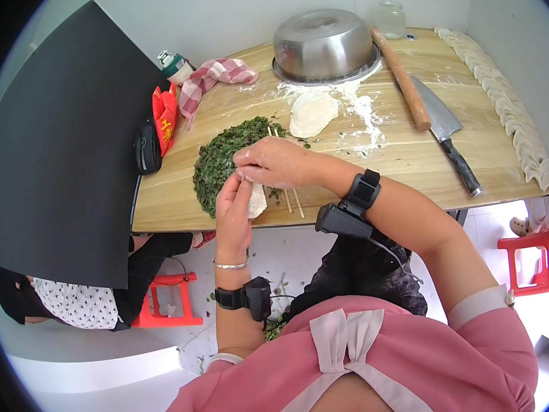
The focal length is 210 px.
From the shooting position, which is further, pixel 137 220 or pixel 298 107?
pixel 137 220

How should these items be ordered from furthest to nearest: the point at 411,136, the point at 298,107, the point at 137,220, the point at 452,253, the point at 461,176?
the point at 137,220
the point at 298,107
the point at 411,136
the point at 461,176
the point at 452,253

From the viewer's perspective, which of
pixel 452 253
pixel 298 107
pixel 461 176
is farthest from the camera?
pixel 298 107

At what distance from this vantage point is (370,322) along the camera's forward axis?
0.723 feet

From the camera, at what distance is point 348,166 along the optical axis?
25.2cm

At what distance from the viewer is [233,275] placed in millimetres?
318

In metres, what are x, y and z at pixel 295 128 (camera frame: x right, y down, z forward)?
(0.040, -0.154, 0.402)

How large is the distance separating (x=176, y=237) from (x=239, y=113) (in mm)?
707

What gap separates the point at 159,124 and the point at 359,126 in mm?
466

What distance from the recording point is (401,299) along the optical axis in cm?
35.6

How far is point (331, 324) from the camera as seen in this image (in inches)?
10.17

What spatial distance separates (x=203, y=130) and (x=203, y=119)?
0.045 meters

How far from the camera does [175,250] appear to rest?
3.041 ft

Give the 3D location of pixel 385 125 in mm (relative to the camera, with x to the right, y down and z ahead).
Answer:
(206, -152, 338)

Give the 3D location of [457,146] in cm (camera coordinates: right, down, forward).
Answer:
(32.3, -10.9, 25.9)

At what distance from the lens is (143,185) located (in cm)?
55.5

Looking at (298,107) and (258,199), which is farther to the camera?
(298,107)

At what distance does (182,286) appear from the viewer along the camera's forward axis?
1.083 metres

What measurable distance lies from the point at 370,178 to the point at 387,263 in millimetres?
247

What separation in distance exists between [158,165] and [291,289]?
0.840 m

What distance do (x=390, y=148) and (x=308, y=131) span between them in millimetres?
159

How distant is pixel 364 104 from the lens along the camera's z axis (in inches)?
14.44

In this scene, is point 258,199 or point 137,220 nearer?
point 258,199
